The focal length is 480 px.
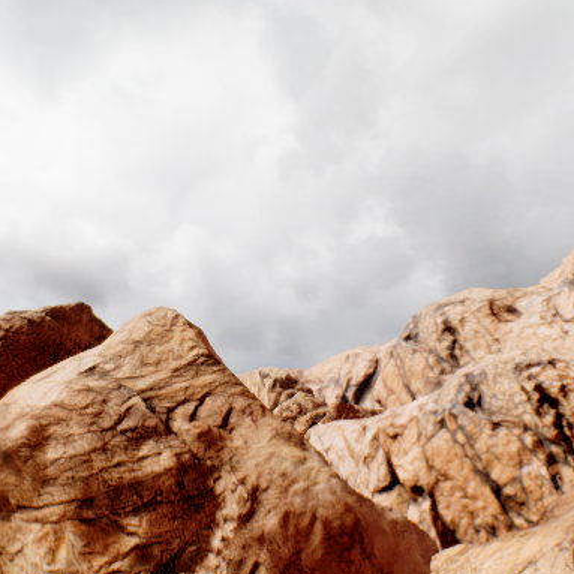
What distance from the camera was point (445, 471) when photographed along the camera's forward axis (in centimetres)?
4533

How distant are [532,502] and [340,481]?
69.8ft

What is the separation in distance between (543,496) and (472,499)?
5403mm

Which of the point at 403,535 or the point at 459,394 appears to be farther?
the point at 459,394

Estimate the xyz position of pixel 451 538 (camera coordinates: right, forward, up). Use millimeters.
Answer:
(12994, 43664, -20852)

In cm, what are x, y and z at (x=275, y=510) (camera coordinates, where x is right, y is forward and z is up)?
(-88, 2474, -1115)

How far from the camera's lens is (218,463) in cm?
2660

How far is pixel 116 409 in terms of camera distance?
27.0 m

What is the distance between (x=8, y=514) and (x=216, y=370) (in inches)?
604

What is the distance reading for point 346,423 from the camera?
68.2 m

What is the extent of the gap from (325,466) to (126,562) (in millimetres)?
11339

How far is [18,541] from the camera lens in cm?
2168

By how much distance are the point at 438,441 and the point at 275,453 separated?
23490 mm

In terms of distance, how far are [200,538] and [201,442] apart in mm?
4978

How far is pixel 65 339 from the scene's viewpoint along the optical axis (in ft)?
168

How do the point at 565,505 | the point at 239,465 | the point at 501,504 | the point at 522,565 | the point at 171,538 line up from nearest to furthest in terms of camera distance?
the point at 522,565
the point at 565,505
the point at 171,538
the point at 239,465
the point at 501,504

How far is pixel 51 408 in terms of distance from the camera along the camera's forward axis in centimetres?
2606

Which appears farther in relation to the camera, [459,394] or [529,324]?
[529,324]

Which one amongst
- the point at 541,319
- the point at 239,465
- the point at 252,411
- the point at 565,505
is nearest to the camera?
the point at 565,505

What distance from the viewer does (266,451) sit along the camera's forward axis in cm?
2804

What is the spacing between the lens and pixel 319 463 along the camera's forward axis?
2779 centimetres

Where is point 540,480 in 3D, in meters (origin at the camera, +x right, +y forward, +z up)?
(18.41, 40.49, -14.52)

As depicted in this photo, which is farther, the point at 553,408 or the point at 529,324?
the point at 529,324
